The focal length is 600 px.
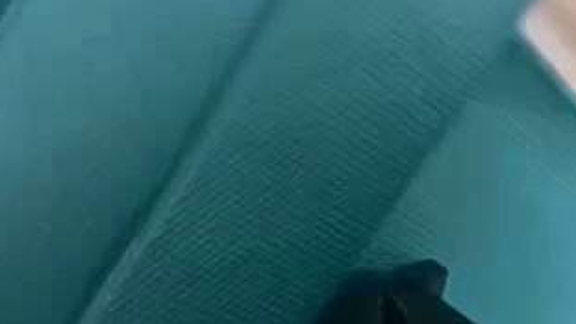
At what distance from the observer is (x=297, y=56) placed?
0.101m

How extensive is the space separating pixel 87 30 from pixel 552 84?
4.08 inches

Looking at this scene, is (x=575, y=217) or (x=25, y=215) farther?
(x=575, y=217)

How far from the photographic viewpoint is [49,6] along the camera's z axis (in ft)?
0.340

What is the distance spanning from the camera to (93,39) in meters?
0.103

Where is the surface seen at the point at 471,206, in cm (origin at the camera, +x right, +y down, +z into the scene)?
(4.1, 1.0, 13.3)

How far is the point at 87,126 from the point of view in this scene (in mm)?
103

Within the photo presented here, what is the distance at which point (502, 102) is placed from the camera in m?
0.136

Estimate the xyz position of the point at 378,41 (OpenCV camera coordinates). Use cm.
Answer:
(1.6, -2.0, 10.3)

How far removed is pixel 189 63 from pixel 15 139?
3.2cm

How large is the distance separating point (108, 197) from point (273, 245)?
0.029 m

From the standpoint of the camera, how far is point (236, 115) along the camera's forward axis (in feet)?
0.333

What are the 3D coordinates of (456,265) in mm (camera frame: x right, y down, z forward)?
(38, 23, 133)

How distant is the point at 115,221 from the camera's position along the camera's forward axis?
10.2 cm

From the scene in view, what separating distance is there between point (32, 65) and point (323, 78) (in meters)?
0.049

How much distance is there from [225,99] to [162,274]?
1.23 inches

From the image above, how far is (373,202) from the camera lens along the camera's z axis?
106 millimetres

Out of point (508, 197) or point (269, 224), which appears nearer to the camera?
point (269, 224)

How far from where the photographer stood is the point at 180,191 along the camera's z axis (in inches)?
3.98

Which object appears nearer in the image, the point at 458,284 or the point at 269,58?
the point at 269,58
